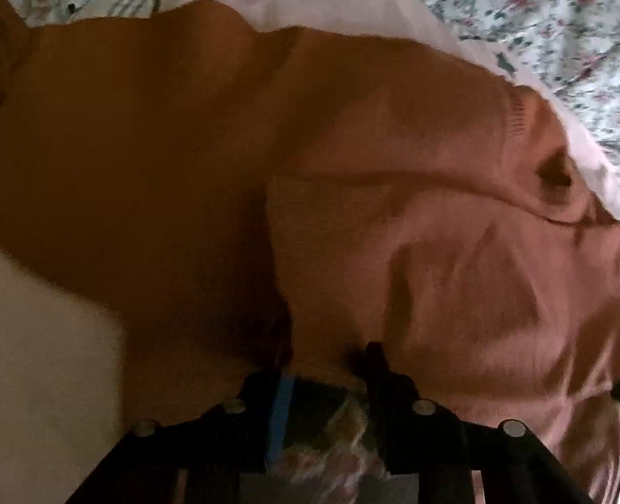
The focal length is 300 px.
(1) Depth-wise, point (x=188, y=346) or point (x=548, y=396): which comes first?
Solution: Point (x=188, y=346)
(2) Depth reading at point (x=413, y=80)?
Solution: 6.4 inches
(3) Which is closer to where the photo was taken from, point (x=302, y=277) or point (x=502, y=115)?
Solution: Point (x=302, y=277)
